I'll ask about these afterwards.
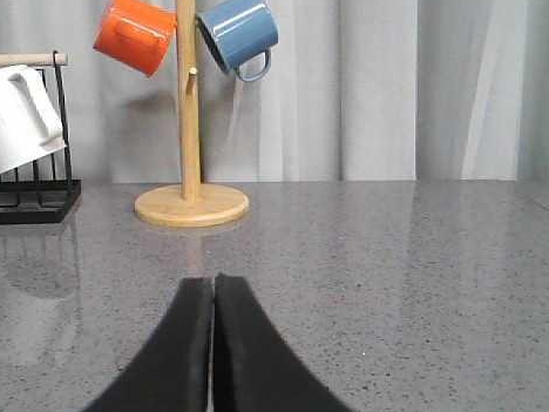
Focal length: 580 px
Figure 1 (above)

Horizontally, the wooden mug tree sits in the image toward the left.
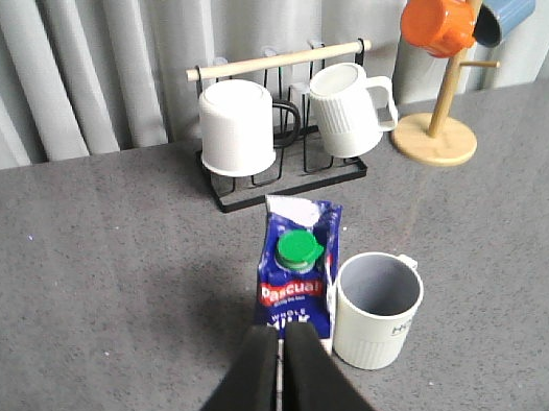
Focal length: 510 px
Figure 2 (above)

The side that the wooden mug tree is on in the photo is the right.
